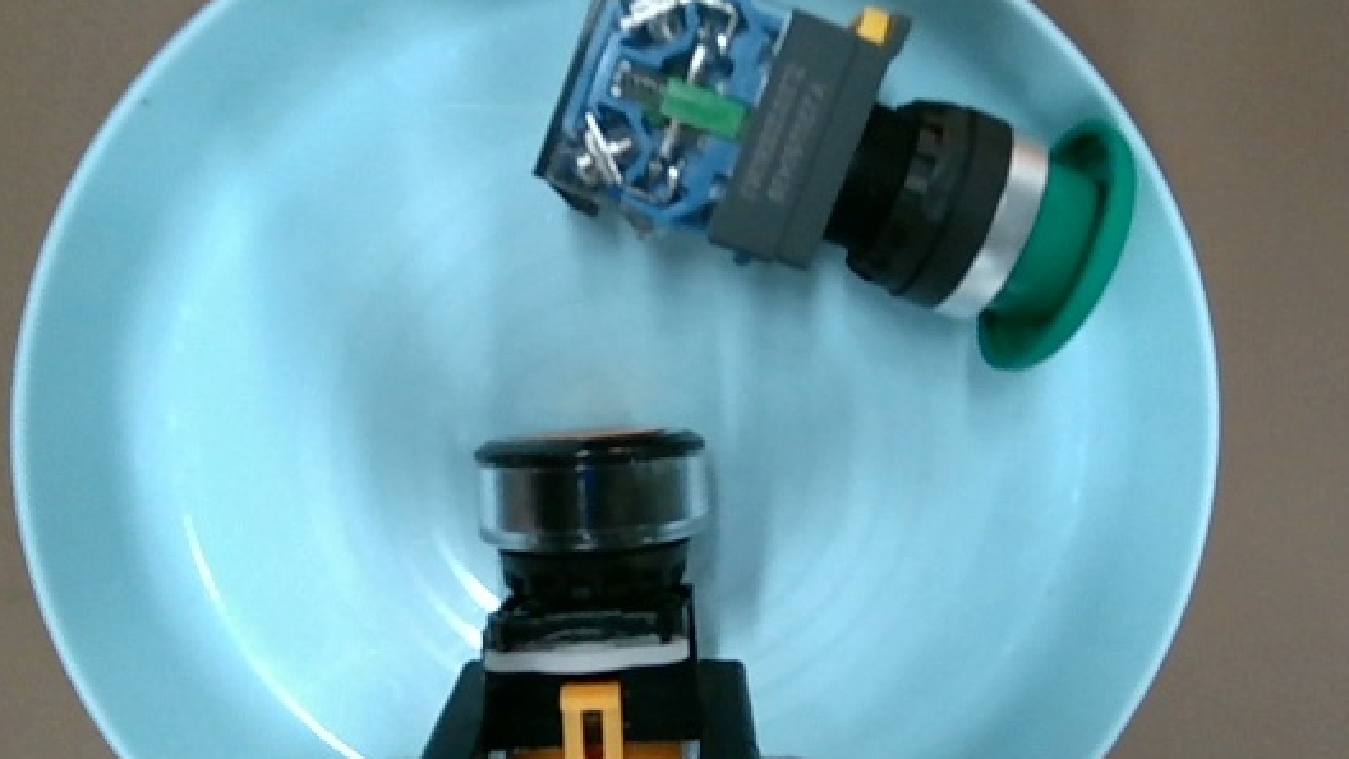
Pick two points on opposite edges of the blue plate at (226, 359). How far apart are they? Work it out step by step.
Actual span ~ 17.7 cm
Edges: (22, 337), (1212, 341)
Apparent span = sqrt((1212 - 22)**2 + (341 - 337)**2) = 1190 px
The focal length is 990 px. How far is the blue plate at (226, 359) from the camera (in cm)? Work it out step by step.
Distance from the camera = focal length * actual span / apparent span = 990 * 17.7 / 1190 = 14.7 cm
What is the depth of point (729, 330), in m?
0.166
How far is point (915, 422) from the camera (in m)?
0.171
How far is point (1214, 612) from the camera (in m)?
0.186
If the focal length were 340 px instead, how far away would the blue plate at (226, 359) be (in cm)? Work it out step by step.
Distance from the camera = focal length * actual span / apparent span = 340 * 17.7 / 1190 = 5.1 cm
